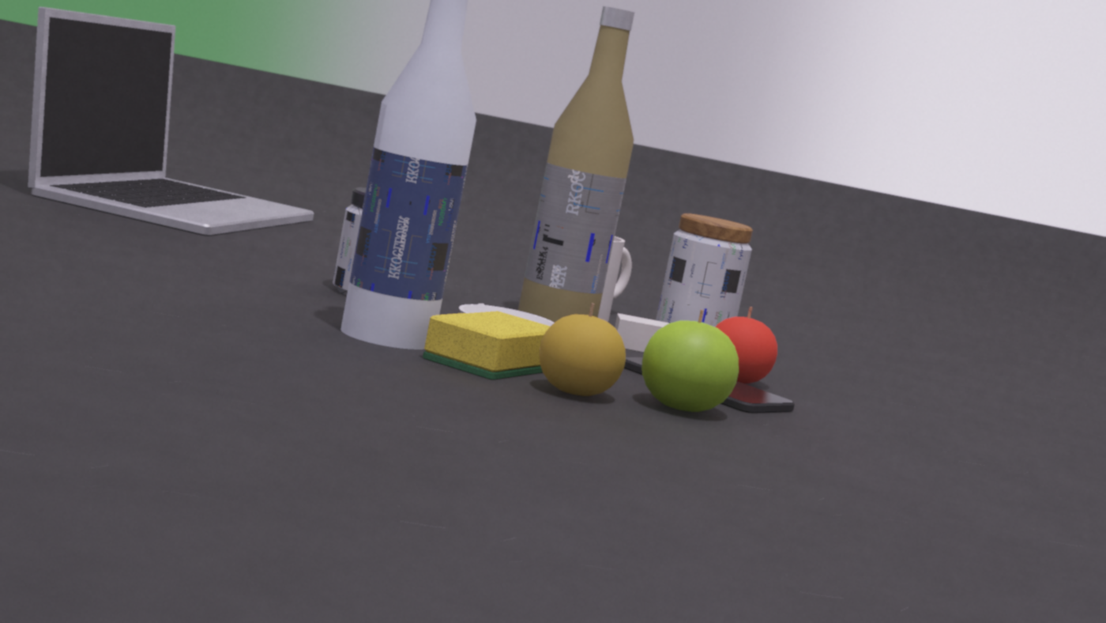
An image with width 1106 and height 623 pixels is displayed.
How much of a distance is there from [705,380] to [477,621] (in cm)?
54.8

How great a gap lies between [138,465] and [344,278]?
2.127 ft

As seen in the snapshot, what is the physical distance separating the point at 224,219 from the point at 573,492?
882mm

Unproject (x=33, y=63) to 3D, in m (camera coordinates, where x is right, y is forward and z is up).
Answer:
(-1.195, 3.790, 0.570)

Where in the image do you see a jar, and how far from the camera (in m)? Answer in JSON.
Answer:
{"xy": [705, 270], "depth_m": 1.547}

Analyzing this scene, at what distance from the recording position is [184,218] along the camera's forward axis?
169.6 cm

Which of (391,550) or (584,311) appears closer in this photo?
(391,550)

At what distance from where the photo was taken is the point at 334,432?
3.281 ft

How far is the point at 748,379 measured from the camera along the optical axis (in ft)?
4.70

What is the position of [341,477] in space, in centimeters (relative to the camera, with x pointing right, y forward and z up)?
(-11.6, 90.7, -9.1)

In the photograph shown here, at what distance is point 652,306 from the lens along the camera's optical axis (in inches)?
71.96

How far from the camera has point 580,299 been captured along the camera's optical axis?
60.24 inches

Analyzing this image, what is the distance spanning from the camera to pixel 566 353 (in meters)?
1.23

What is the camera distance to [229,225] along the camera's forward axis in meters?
1.73

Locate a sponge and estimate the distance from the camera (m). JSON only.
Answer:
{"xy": [486, 344], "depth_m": 1.250}

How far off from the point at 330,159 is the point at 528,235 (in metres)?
0.69

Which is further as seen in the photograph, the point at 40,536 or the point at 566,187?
the point at 566,187

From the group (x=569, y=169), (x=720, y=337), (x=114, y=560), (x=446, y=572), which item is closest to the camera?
(x=114, y=560)

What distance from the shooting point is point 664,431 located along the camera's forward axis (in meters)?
1.19
